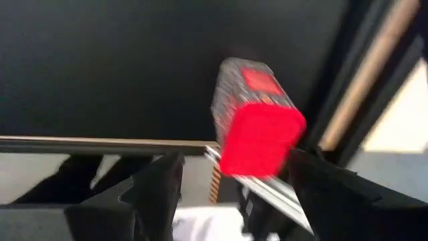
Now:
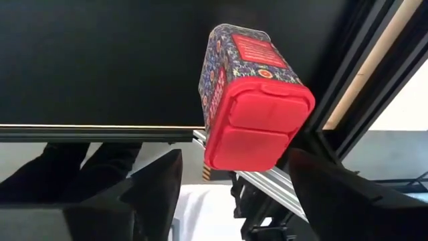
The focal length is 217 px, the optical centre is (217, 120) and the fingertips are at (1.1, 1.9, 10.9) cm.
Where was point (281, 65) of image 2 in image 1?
[279, 93]
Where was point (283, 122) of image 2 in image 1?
[280, 137]
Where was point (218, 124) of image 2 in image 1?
[229, 137]
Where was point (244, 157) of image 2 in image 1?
[251, 164]
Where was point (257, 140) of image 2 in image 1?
[261, 150]
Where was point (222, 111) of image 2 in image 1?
[232, 127]
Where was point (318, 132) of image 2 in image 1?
[316, 149]
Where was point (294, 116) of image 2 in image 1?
[289, 131]
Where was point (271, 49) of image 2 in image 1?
[271, 80]
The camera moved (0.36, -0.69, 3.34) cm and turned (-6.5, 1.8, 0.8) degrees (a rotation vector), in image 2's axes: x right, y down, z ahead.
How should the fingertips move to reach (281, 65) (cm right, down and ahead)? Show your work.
In image 1: (279, 93)
Lens distortion: small
Corrected for the turn = (279, 93) rotated by (6.5, -1.8, -0.8) degrees = (272, 67)
Shift in x = 272 - 281 = -9 px, too small to triangulate
Estimated depth: about 11.3 cm
Right of the camera = (x - centre x) * depth / focal length = (281 - 217) * 11.3 / 217 = 3.3 cm
Down from the camera = (y - centre y) * depth / focal length = (65 - 120) * 11.3 / 217 = -2.9 cm
From the fingertips = (right, down, depth) - fingertips = (3.3, -2.9, 11.3) - (1.1, 1.9, 10.9) = (2.2, -4.8, 0.4) cm
Would the fingertips close on that exact spot? no
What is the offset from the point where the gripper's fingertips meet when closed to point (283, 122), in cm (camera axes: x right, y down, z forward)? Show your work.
In image 1: (280, 137)
Lens distortion: small
Corrected for the turn = (280, 137) rotated by (6.5, -1.8, -0.8) degrees = (273, 111)
Shift in y = 111 - 122 = -11 px
Pixels from centre = 111 - 120 = -9 px
Depth = (focal length * move down - pixels from centre * move ahead) / shift = (217 * (-0.69) - (-9) * 3.34) / (-11) = (-149.73 - (-30.06)) / (-11) = -119.67 / (-11) = 10.9 cm
Right of the camera = (x - centre x) * depth / focal length = (283 - 217) * 10.9 / 217 = 3.3 cm
Down from the camera = (y - centre y) * depth / focal length = (122 - 120) * 10.9 / 217 = 0.1 cm
From the fingertips = (right, down, depth) - fingertips = (3.3, 0.1, 10.9) - (1.1, 1.9, 10.9) = (2.2, -1.8, 0.0) cm
Would the fingertips close on that exact spot? maybe
